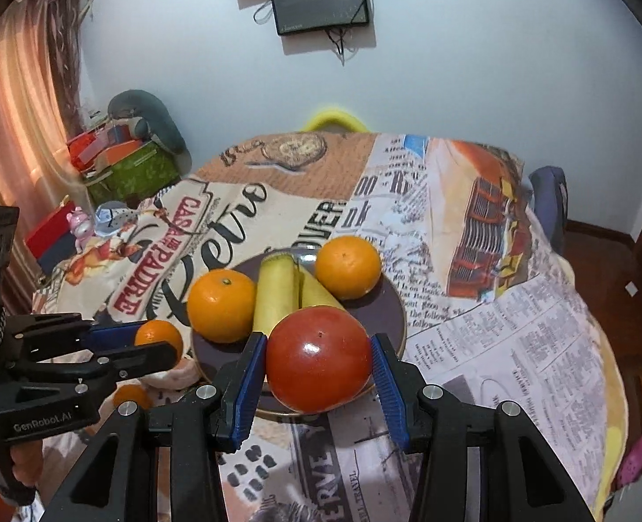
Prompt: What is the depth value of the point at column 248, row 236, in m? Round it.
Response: Around 0.37 meters.

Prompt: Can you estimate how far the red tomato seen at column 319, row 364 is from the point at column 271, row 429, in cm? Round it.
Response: Around 12 centimeters.

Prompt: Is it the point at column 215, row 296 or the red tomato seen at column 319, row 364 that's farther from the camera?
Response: The point at column 215, row 296.

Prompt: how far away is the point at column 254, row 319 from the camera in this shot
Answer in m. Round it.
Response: Around 0.20 meters.

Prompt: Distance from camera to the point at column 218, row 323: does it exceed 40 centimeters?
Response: No.

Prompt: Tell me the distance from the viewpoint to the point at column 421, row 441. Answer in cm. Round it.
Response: Around 6 centimeters.

